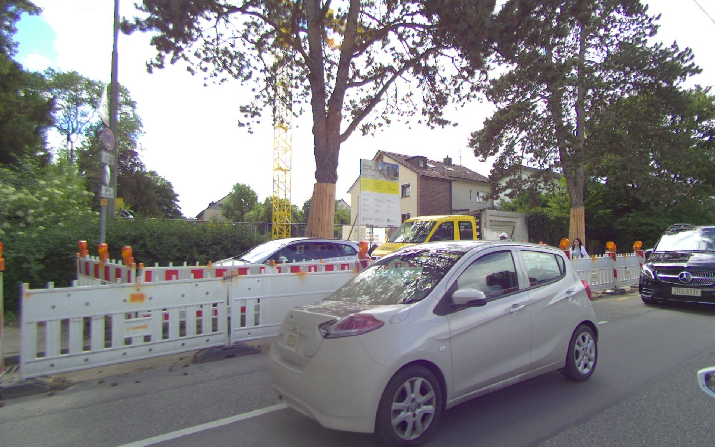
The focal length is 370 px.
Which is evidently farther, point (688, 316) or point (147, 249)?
point (147, 249)

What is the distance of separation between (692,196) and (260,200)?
52.7 m

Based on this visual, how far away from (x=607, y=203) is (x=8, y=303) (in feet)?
111

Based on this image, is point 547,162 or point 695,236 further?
point 547,162

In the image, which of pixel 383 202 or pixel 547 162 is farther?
pixel 547 162

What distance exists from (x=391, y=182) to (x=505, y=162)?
11.6 m

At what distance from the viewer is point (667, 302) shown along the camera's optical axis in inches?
326

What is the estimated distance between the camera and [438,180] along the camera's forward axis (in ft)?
115

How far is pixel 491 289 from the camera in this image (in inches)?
131

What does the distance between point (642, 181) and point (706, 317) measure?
14226mm

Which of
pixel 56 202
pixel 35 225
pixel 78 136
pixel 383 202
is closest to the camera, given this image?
pixel 35 225

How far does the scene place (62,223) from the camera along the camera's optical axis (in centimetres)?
877

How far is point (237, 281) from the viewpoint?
5257 millimetres

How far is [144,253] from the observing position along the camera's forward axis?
8.72 m

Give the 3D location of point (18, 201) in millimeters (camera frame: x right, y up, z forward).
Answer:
(-7732, 530, 8291)

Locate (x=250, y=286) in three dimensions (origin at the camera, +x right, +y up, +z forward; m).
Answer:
(-1.59, -0.84, 5.32)

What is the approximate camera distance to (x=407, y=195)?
34.8 meters

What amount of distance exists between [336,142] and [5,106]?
19021 millimetres

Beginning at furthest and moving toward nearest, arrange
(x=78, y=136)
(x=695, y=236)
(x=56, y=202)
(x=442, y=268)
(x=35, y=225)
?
(x=78, y=136)
(x=695, y=236)
(x=56, y=202)
(x=35, y=225)
(x=442, y=268)

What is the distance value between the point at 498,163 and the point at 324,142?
1475cm

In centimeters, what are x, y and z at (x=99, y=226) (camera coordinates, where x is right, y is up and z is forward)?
(-607, -1, 855)

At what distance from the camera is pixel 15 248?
23.5ft

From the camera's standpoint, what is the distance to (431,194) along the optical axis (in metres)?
34.4
